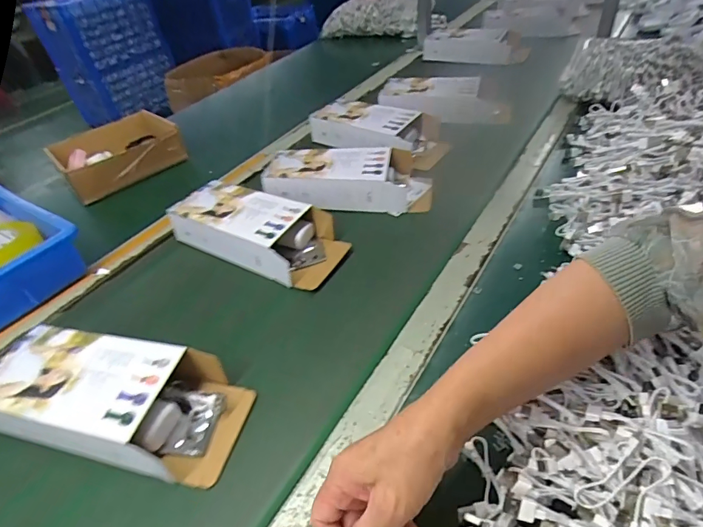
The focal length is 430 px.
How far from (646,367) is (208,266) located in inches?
20.30

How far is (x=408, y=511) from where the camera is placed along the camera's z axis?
0.261m

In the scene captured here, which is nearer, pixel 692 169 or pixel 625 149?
pixel 692 169

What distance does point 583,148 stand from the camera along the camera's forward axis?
0.669 m

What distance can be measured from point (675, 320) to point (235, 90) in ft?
5.293

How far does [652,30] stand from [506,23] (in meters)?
0.347

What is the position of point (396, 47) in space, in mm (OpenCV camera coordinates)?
(138, -667, 1317)

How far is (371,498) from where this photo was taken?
0.877ft

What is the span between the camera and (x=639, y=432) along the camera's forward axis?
0.310 m

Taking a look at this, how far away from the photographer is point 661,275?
284 mm

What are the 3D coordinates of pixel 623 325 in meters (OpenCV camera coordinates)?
(0.197, 0.045, 0.309)

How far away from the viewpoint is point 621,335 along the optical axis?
1.026 feet

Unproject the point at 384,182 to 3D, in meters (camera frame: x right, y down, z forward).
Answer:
(0.048, -0.117, 0.616)

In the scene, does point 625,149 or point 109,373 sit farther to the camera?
point 625,149

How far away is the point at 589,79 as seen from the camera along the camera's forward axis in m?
0.771

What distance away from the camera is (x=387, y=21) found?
130.8cm

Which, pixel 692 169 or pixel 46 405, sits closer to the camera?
pixel 46 405

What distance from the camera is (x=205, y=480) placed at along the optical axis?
0.377 metres

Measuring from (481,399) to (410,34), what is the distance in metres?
1.262

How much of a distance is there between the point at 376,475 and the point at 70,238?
0.496m

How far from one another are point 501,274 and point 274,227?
0.953ft

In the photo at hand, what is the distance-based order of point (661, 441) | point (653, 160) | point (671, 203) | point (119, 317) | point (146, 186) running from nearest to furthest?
point (661, 441) < point (671, 203) < point (653, 160) < point (119, 317) < point (146, 186)

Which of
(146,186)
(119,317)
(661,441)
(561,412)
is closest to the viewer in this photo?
(661,441)
